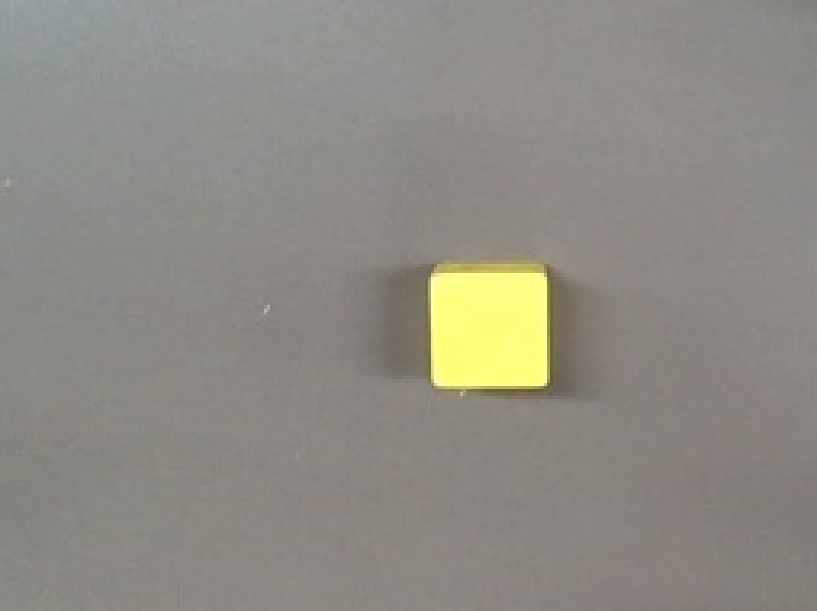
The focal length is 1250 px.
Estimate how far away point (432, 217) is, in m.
0.568
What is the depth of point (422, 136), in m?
0.561
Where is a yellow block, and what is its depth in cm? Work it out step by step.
Position in the image: (487, 307)
Opposite edges: (488, 265), (488, 387)
Size in pixels = 387 - 265 = 122 px
True size ≈ 5.2 cm
Depth = focal length × true size / size in pixels = 1250 × 5.2 / 122 = 53.3 cm
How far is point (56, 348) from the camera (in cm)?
58.2
